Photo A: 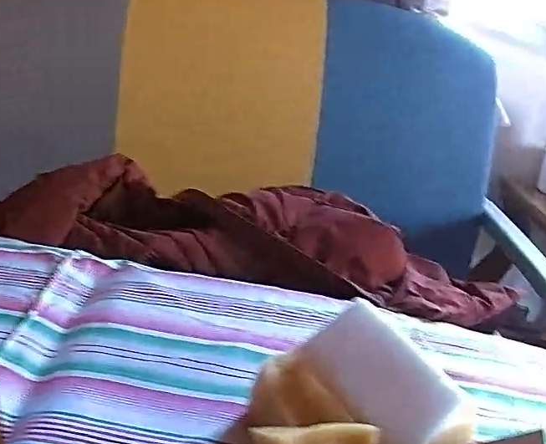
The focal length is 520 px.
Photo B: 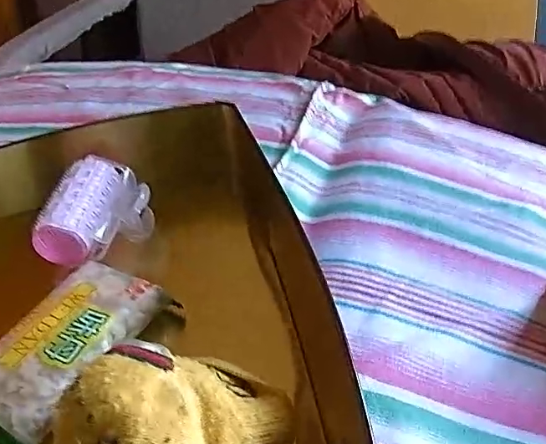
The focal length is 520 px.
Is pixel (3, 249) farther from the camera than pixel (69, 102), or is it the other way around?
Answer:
Pixel (69, 102)
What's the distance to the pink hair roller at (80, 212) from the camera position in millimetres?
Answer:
266 mm
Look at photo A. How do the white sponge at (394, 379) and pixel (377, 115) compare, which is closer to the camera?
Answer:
The white sponge at (394, 379)
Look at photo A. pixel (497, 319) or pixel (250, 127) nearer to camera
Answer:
Pixel (497, 319)
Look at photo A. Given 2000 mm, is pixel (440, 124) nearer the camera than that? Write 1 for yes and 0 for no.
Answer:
1
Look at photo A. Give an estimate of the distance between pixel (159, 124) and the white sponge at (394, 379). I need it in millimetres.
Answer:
799 mm
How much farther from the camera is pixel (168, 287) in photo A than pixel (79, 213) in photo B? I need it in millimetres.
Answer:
204 mm
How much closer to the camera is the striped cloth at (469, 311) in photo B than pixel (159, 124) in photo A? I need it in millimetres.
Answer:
720 mm
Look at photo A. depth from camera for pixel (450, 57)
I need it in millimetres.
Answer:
1010 mm
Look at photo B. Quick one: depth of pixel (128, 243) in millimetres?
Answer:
287 mm
